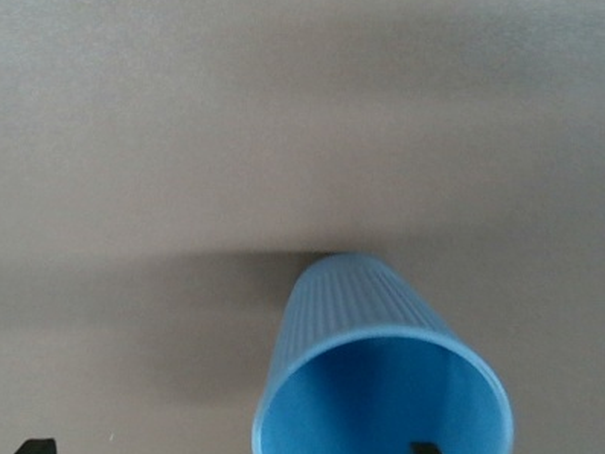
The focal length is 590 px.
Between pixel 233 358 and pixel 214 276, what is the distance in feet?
0.147

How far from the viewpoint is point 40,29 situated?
0.242 m

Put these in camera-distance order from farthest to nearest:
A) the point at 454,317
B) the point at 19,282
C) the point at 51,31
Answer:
1. the point at 454,317
2. the point at 19,282
3. the point at 51,31

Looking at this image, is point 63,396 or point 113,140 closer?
point 113,140

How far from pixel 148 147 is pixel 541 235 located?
0.186m

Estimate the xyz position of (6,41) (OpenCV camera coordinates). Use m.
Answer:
(-0.124, -0.077, 0.242)

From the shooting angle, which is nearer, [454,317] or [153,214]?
[153,214]

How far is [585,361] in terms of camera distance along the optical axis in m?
0.304

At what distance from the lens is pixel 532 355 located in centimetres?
30.1

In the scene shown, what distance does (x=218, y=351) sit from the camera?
28.9 cm

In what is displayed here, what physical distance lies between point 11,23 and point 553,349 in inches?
11.54

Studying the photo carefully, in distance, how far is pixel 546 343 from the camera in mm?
300

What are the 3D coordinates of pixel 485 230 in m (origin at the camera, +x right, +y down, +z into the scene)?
(0.085, 0.002, 0.281)

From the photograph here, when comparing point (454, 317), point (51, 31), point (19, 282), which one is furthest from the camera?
point (454, 317)

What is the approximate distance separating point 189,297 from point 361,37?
14.1 cm

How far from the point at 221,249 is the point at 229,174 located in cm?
3.5

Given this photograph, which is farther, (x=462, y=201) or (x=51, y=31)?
(x=462, y=201)

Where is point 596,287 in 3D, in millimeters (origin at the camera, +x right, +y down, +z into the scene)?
(142, 30, 293)

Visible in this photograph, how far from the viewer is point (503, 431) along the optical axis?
188 millimetres

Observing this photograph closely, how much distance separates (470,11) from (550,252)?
0.384 feet

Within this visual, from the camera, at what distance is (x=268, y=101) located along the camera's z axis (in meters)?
0.257

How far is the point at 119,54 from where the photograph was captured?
0.247 m

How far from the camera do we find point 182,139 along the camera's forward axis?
25.9 centimetres
